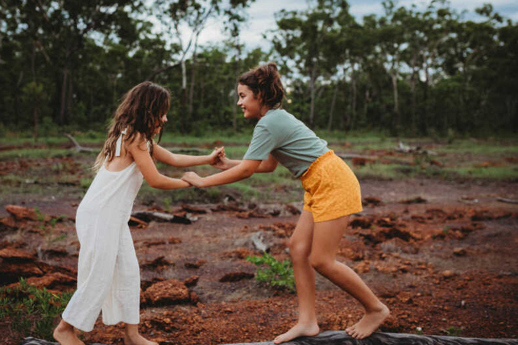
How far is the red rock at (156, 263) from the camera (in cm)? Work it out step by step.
Opposite edges: (141, 268), (170, 260)
True size ≈ 31.8 cm
Apparent size = √((170 - 141)² + (268 - 260)²) = 30 px
Focal length ≈ 410 px
Depth = focal length × true size / apparent size = 410 × 31.8 / 30 = 434.6 cm
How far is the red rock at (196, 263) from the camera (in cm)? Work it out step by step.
Opposite edges: (184, 265), (205, 262)
True size ≈ 23.3 cm
Apparent size = √((205 - 184)² + (265 - 262)²) = 21 px
Depth = focal length × true size / apparent size = 410 × 23.3 / 21 = 454.9 cm
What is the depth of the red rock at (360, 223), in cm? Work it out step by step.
Opposite edges: (349, 223), (371, 223)
True size ≈ 33.5 cm
Apparent size = 371 - 349 = 22 px
Depth = focal length × true size / apparent size = 410 × 33.5 / 22 = 624.3 cm
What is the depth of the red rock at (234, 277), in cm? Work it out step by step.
Opposite edges: (219, 279), (254, 275)
True size ≈ 35.0 cm
Apparent size = √((254 - 219)² + (279 - 275)²) = 35 px
Depth = focal length × true size / apparent size = 410 × 35.0 / 35 = 410.0 cm
